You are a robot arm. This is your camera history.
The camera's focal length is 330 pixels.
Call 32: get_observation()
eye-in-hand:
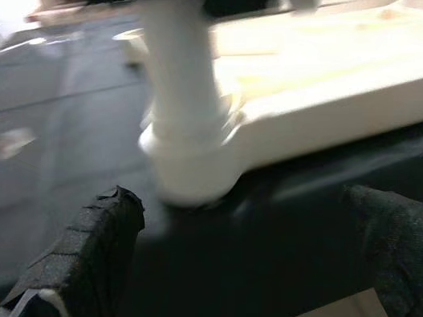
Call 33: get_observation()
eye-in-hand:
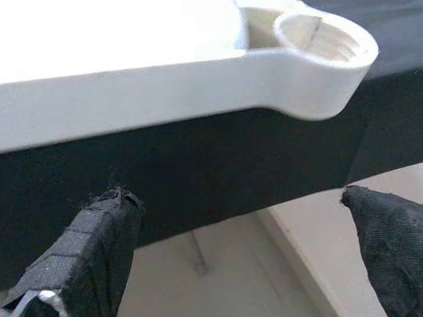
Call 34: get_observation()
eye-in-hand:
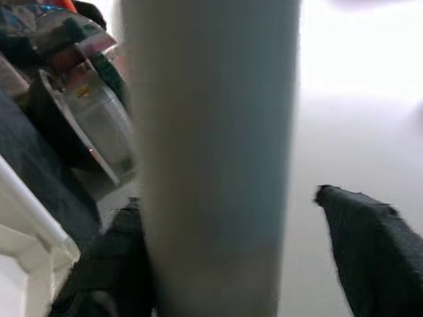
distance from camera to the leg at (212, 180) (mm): 59
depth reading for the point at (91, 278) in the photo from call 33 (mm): 69
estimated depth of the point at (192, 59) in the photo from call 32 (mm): 152
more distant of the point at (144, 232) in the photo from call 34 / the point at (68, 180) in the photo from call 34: point at (68, 180) in the photo from call 34
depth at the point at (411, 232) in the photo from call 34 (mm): 66
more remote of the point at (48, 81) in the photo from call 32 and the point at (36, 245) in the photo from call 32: point at (48, 81) in the photo from call 32
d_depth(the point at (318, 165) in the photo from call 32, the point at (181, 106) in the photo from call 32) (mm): 43
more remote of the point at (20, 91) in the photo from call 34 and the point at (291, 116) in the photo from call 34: point at (20, 91) in the photo from call 34
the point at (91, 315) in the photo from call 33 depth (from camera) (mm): 70
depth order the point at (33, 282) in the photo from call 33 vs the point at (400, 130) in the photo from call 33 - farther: point at (400, 130) in the photo from call 33
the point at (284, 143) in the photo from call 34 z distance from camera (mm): 61
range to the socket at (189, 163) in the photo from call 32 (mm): 173
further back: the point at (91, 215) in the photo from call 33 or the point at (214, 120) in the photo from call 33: point at (214, 120) in the photo from call 33
